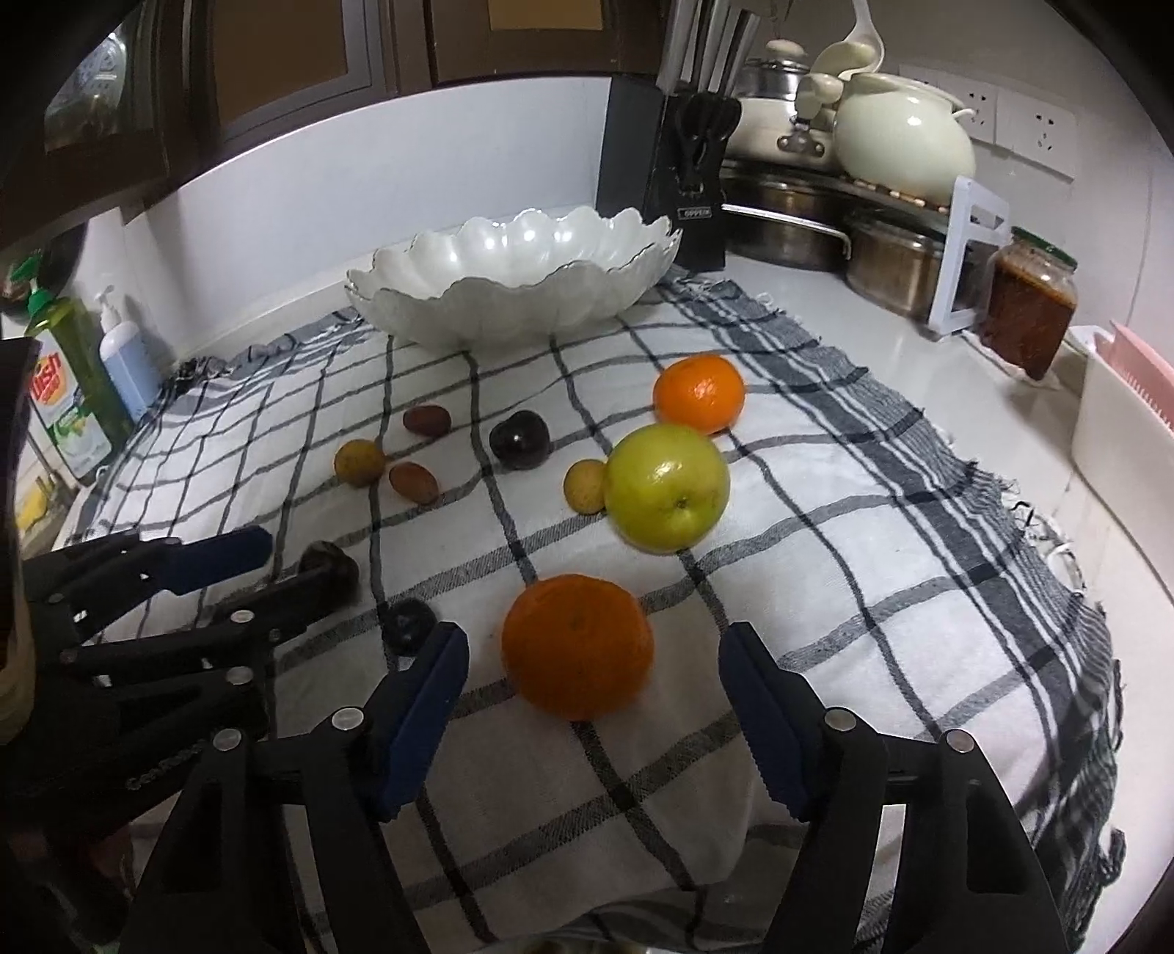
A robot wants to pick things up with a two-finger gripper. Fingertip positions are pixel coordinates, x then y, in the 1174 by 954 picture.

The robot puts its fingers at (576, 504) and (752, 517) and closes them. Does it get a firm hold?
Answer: Yes

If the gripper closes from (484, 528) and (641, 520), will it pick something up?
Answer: No

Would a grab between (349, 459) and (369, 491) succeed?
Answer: Yes

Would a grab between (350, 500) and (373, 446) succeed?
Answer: Yes

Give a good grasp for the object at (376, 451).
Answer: [[331, 476], [398, 465]]

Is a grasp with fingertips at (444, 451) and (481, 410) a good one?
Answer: No

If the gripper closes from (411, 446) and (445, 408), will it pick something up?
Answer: Yes

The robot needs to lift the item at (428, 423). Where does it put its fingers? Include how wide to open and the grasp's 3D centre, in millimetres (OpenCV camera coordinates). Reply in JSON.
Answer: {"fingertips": [[395, 421], [471, 423]], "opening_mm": 53, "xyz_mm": [-94, -48, 248]}

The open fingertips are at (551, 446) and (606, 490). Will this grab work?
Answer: No

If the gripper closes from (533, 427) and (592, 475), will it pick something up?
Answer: No

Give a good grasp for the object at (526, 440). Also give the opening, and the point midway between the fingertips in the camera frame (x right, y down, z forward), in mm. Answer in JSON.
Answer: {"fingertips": [[470, 464], [572, 442]], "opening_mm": 51, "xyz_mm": [-35, -26, 217]}

